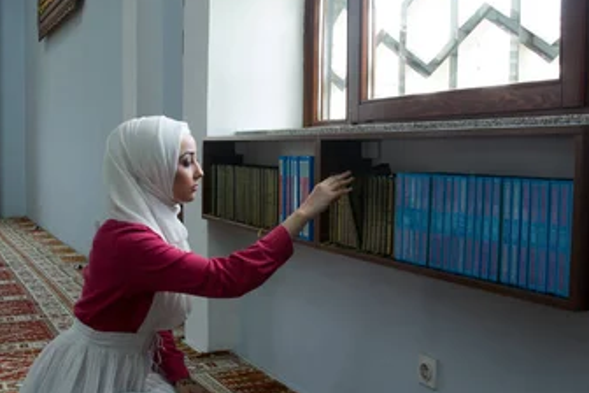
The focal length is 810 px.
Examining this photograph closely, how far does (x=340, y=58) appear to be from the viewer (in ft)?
9.98

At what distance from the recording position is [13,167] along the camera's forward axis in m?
9.14

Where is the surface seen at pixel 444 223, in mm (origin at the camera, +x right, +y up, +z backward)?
(342, -62, -1858)

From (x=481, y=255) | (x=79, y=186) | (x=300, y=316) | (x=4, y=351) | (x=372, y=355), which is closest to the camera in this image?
(x=481, y=255)

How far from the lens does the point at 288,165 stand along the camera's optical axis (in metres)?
2.52

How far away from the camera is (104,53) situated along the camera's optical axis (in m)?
5.23

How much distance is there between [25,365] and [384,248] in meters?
1.82

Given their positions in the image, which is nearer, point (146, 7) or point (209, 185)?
point (209, 185)

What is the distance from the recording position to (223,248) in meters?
3.37

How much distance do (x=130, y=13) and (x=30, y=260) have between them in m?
2.30

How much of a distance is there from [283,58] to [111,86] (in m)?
2.04

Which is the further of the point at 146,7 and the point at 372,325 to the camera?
the point at 146,7

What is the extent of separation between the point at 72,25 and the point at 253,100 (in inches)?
141

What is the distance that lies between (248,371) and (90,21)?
3.39 m

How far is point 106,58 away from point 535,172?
388 centimetres

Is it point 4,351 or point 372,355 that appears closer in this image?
point 372,355

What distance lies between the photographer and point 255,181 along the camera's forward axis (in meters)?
2.80

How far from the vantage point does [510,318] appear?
74.9 inches

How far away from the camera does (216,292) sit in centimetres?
194

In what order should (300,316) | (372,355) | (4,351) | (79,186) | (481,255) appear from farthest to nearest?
(79,186), (4,351), (300,316), (372,355), (481,255)

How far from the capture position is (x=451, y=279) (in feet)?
5.96

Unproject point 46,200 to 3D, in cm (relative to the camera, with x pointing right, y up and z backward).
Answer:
(-235, -4, -773)

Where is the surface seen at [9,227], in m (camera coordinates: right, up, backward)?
(-2.86, -0.31, -8.16)
